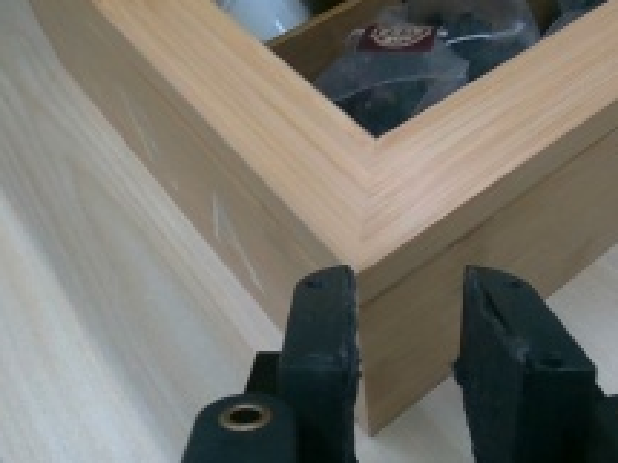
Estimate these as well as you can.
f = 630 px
> camera to the spot at pixel (300, 237) distance pls
Report lengths in millimeters. Reply in plain English.
That's 126 millimetres.
> camera to the spot at pixel (501, 168) distance pls
Report lengths in millimeters. Reply in plain English.
That's 122 millimetres.
> camera to the spot at pixel (67, 429) distance pls
Report lengths in millimeters. Reply in plain English.
That's 191 millimetres.
> camera to the spot at pixel (84, 18) distance pls
Report lengths in millimeters. Reply in plain English.
That's 190 millimetres.
